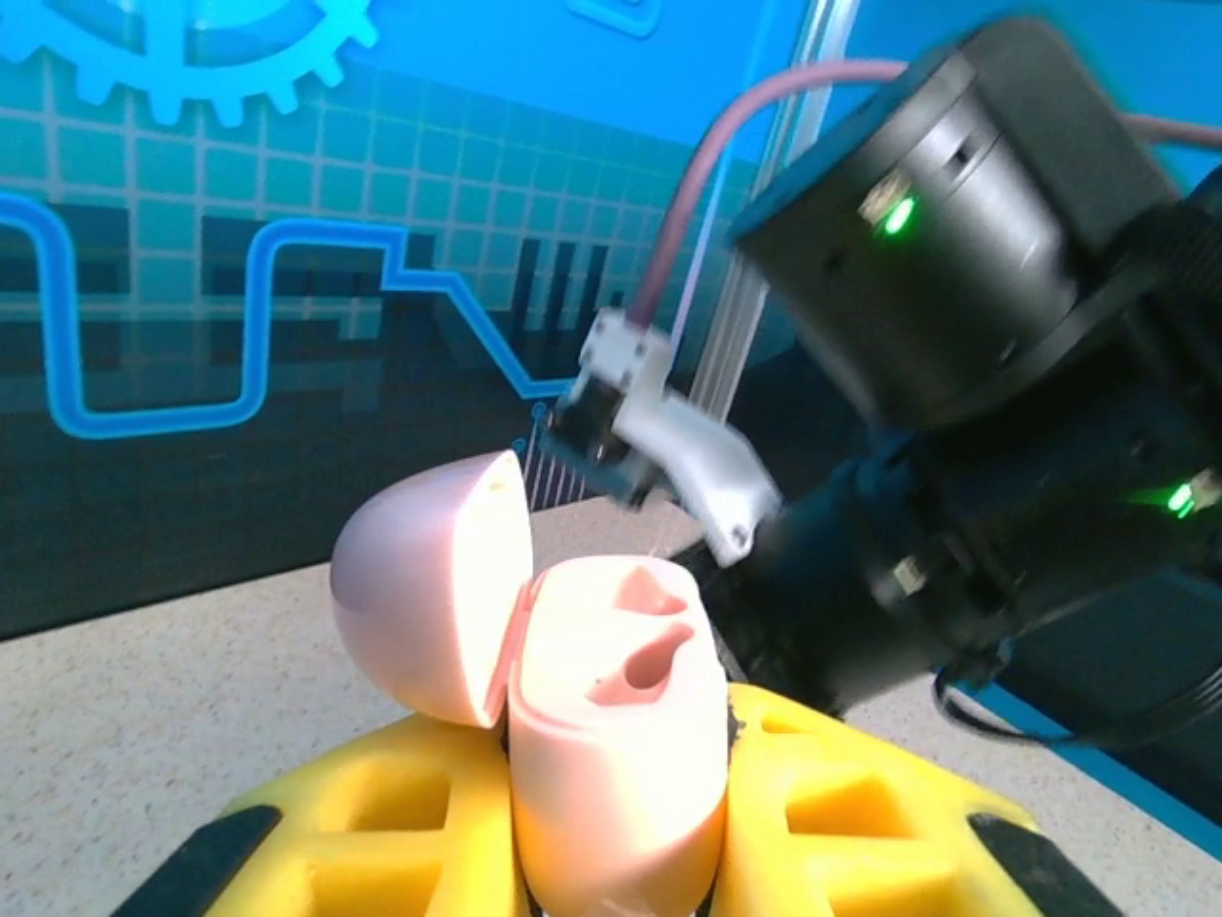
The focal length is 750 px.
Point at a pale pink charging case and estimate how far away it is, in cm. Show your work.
Position in the image: (596, 650)
Edge pixels: (415, 477), (715, 870)
Size in pixels = sqrt((715 - 415)**2 + (870 - 477)**2) = 494 px
Real size ~ 4.5 cm
Distance from the camera = focal length * real size / size in pixels = 750 * 4.5 / 494 = 6.8 cm
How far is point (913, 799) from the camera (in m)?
0.06
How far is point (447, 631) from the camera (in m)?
0.06
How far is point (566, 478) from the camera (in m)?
0.84
